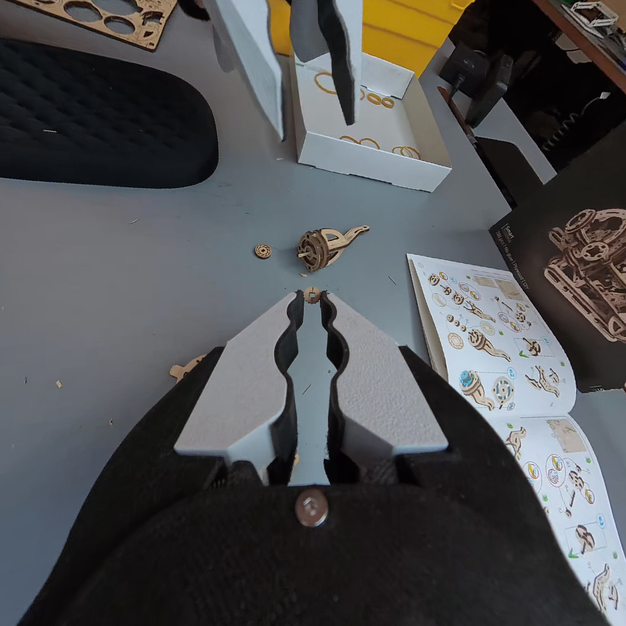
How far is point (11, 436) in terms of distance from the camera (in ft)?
0.449

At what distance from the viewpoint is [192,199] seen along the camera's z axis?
8.88 inches

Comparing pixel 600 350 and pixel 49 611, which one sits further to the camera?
pixel 600 350

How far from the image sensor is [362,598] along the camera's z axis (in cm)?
3.9

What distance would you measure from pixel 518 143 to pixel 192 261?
0.572 m

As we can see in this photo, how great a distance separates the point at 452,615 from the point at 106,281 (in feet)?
0.718

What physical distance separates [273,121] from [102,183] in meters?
0.148

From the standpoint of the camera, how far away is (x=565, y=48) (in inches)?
57.36

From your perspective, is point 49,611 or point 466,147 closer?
point 49,611

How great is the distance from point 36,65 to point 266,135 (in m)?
0.175

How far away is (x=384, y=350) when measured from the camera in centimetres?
9.3

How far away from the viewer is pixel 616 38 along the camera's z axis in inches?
54.16

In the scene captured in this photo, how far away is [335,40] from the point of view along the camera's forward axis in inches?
5.97

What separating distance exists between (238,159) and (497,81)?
0.395m

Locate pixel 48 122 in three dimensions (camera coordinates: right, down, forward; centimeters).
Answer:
(-18.2, -13.1, 19.4)

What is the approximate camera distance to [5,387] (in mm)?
144

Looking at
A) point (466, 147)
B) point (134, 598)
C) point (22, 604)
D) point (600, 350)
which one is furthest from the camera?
point (466, 147)

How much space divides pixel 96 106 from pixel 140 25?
157 millimetres

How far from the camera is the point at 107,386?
0.157 meters

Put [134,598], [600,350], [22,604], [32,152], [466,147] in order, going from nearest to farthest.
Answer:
[134,598], [22,604], [32,152], [600,350], [466,147]

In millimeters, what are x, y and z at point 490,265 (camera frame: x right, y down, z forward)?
(200, -53, 306)

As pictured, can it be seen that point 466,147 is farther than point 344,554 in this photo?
Yes

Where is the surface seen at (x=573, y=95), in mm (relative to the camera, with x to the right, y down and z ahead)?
(1322, -1098, 1384)
